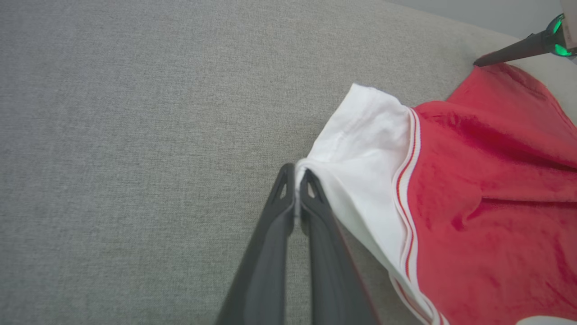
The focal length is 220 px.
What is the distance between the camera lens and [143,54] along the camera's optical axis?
18.7cm

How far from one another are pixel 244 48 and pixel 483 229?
0.270m

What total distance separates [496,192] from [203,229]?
25.6 centimetres

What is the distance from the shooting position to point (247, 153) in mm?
166

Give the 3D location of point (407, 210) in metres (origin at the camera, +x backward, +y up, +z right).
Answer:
(-0.168, -0.042, 0.092)

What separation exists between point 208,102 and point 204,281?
5.06 inches

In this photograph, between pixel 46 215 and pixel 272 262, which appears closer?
pixel 272 262

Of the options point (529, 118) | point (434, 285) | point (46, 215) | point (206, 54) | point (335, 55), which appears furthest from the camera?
point (529, 118)

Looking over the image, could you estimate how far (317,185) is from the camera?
0.292ft

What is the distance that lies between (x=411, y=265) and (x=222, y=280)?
128 millimetres

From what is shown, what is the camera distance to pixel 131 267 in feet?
0.417

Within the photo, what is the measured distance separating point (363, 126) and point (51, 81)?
0.246 metres

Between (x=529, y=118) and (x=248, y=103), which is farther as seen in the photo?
(x=529, y=118)

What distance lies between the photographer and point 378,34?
10.60 inches

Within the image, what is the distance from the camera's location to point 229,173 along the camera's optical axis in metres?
0.158

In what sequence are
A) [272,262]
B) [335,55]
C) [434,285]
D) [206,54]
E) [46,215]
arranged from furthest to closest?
[335,55], [206,54], [434,285], [46,215], [272,262]

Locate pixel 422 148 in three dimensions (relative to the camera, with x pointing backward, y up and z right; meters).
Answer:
(-0.192, 0.006, 0.118)

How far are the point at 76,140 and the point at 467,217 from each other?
31.1cm

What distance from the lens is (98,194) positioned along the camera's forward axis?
13.7 centimetres

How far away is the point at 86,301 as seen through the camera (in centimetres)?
11.7

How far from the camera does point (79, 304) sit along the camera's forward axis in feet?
0.380

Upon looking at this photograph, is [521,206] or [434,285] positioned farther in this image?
[521,206]

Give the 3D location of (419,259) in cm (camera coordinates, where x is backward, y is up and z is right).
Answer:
(-15.8, -7.6, 9.7)
